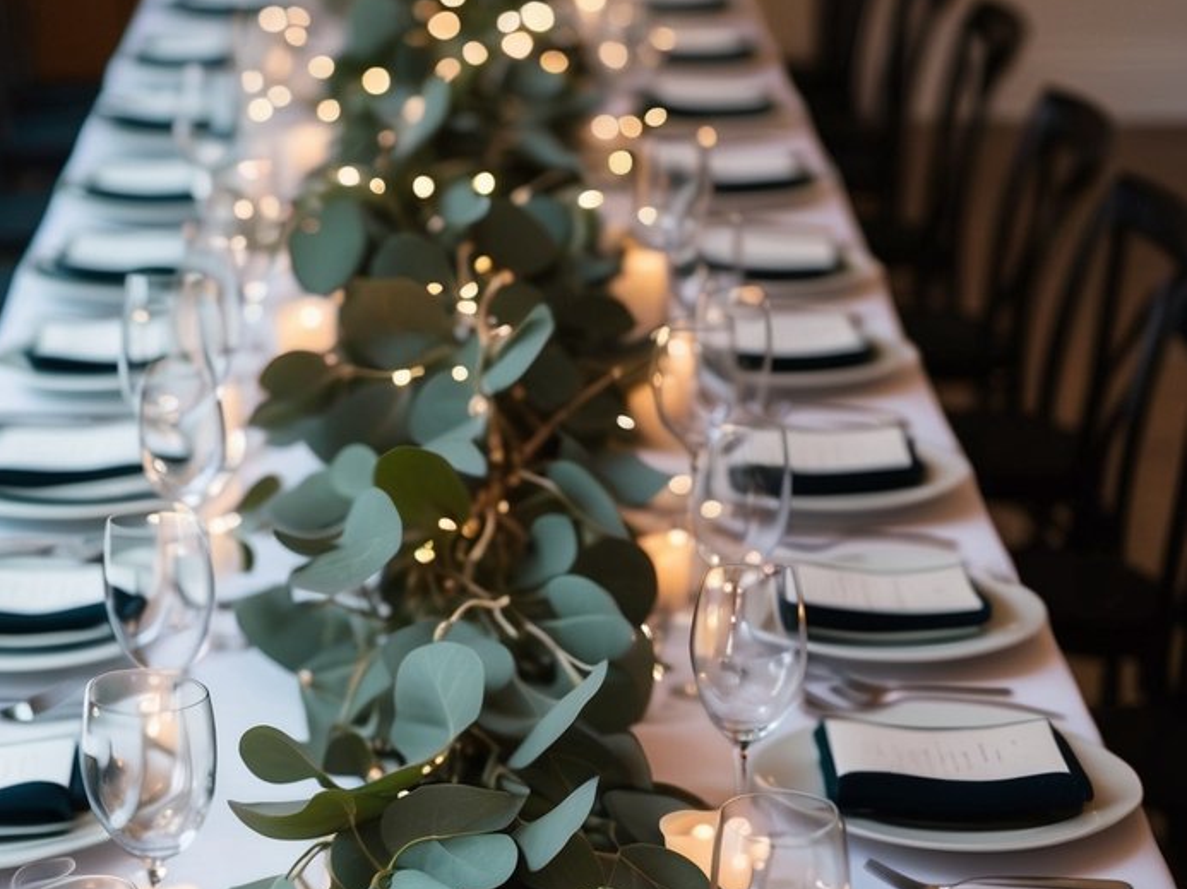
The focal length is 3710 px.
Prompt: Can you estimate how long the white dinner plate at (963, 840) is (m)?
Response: about 0.257 m

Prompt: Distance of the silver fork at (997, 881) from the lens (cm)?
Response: about 237.7 cm

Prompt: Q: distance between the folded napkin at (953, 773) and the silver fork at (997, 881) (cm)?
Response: about 11.9 cm

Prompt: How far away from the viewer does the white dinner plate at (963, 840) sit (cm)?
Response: about 241.4 cm

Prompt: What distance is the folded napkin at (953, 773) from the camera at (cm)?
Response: about 247.1 cm

